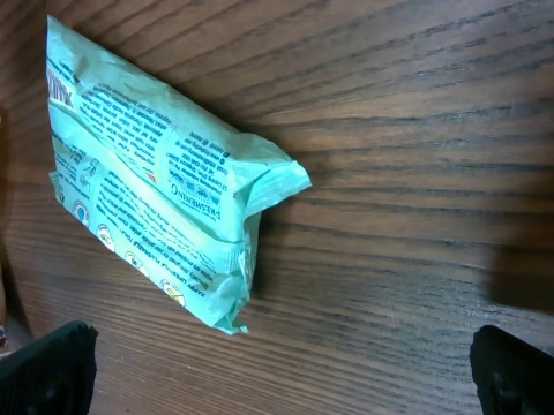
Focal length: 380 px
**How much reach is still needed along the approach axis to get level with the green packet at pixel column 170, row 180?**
Something like 1.5 in.

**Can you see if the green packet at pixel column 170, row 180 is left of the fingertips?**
yes

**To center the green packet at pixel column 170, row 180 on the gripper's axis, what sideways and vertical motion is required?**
Move the gripper 1.5 in to the left and 1.2 in up.

